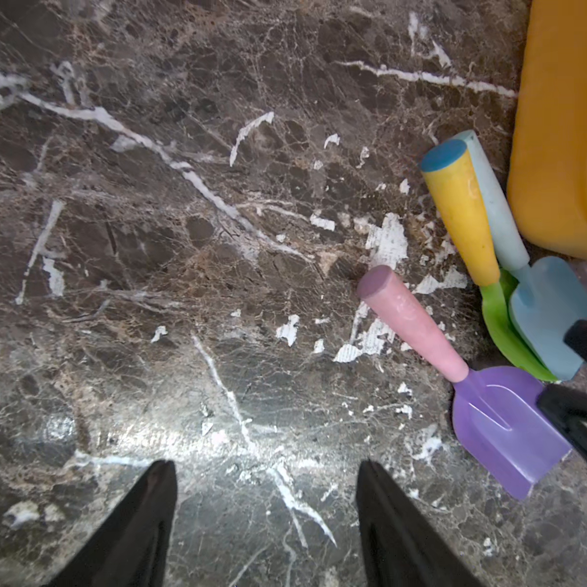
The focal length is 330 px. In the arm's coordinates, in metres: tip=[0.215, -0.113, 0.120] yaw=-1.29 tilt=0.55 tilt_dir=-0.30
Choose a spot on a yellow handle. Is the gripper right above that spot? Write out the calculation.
Yellow handle: at (450, 180)
Going straight down, the gripper lands at: (208, 378)
Offset right in the picture ≈ 0.131 m
Offset up in the picture ≈ 0.108 m
Picture right, in the arm's axes = (cos(yaw), sin(yaw)) = (cos(-1.29), sin(-1.29)) = (0.277, -0.961)
Picture up, in the arm's axes = (-sin(yaw), cos(yaw)) = (0.961, 0.277)
Move = offset right × picture right + offset up × picture up = 0.131 × (0.277, -0.961) + 0.108 × (0.961, 0.277) = (0.140, -0.096) m
Goal = tip + move = (0.215, -0.113) + (0.140, -0.096) = (0.355, -0.209) m
Distance to move = √(0.140² + (-0.096)²) = 0.170 m
Lined up (within 0.02 m)? 0.170 ≥ 0.02, so no
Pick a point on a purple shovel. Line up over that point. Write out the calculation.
Purple shovel: at (512, 441)
Going straight down, the gripper lands at: (208, 378)
Offset right in the picture ≈ 0.214 m
Offset up in the picture ≈ -0.055 m
Picture right, in the arm's axes = (cos(yaw), sin(yaw)) = (cos(-1.29), sin(-1.29)) = (0.277, -0.961)
Picture up, in the arm's axes = (-sin(yaw), cos(yaw)) = (0.961, 0.277)
Move = offset right × picture right + offset up × picture up = 0.214 × (0.277, -0.961) + (-0.055) × (0.961, 0.277) = (0.006, -0.221) m
Goal = tip + move = (0.215, -0.113) + (0.006, -0.221) = (0.221, -0.334) m
Distance to move = √(0.006² + (-0.221)²) = 0.221 m
Lined up already (within 0.02 m)? 0.221 ≥ 0.02, so no
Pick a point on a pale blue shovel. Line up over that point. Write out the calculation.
Pale blue shovel: at (548, 302)
Going straight down, the gripper lands at: (208, 378)
Offset right in the picture ≈ 0.261 m
Offset up in the picture ≈ 0.038 m
Picture right, in the arm's axes = (cos(yaw), sin(yaw)) = (cos(-1.29), sin(-1.29)) = (0.277, -0.961)
Picture up, in the arm's axes = (-sin(yaw), cos(yaw)) = (0.961, 0.277)
Move = offset right × picture right + offset up × picture up = 0.261 × (0.277, -0.961) + 0.038 × (0.961, 0.277) = (0.109, -0.240) m
Goal = tip + move = (0.215, -0.113) + (0.109, -0.240) = (0.324, -0.353) m
Distance to move = √(0.109² + (-0.240)²) = 0.264 m
Lined up already (within 0.02 m)? 0.264 ≥ 0.02, so no
